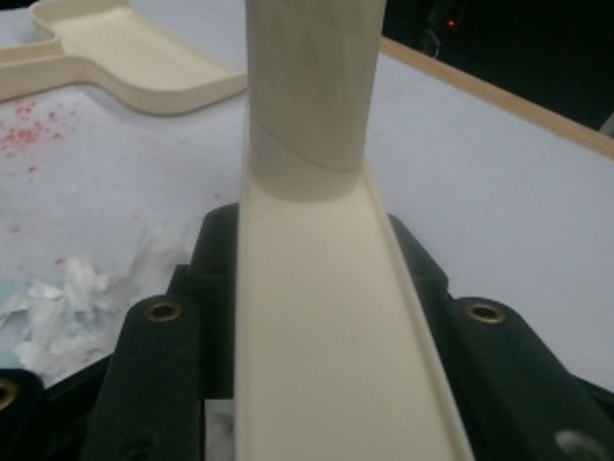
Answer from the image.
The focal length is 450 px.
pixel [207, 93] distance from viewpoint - 285 millimeters.
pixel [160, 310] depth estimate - 73 millimeters.
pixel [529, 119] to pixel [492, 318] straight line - 361 millimeters.
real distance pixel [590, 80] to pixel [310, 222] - 1676 millimeters.
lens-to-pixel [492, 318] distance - 77 millimeters.
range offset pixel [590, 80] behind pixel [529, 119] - 1067 millimeters.
